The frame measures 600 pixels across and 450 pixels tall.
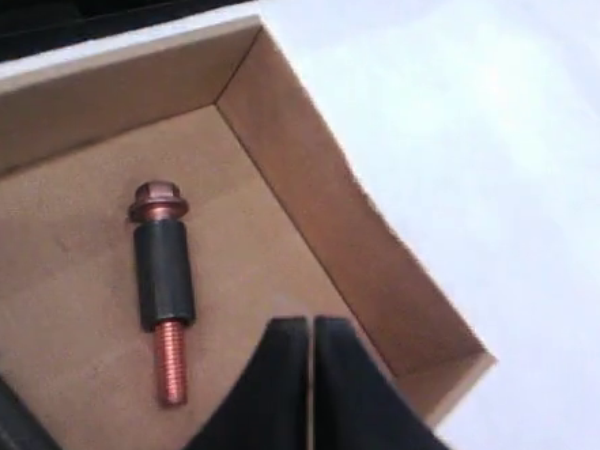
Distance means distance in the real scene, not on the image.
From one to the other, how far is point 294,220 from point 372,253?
37 mm

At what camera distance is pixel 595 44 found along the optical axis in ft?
1.515

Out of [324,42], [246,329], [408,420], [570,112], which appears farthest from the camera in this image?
[570,112]

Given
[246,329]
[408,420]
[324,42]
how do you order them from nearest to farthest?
[408,420]
[246,329]
[324,42]

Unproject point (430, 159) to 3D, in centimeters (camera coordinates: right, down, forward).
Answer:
(6.4, -3.2, 32.9)

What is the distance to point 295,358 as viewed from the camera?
10.0 cm

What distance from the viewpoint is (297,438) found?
87 millimetres

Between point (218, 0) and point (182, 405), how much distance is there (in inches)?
7.19

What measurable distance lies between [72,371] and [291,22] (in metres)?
0.189

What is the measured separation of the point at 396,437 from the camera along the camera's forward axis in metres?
0.080

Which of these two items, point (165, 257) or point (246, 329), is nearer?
point (165, 257)

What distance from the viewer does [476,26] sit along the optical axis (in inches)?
15.58

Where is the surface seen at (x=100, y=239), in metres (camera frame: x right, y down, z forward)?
(-0.067, 0.005, 0.227)

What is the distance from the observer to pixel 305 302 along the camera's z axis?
25.7 cm

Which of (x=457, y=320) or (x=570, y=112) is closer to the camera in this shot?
(x=457, y=320)

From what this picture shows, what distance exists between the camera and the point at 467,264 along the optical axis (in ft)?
1.030

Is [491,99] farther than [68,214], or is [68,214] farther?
[491,99]

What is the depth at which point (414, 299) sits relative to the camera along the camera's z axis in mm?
238

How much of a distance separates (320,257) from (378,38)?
141 mm

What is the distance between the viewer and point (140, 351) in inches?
8.68

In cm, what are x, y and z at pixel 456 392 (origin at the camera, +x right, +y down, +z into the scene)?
(5.0, 5.3, 21.7)

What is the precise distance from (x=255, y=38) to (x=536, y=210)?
0.193 m

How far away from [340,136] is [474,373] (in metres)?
0.126
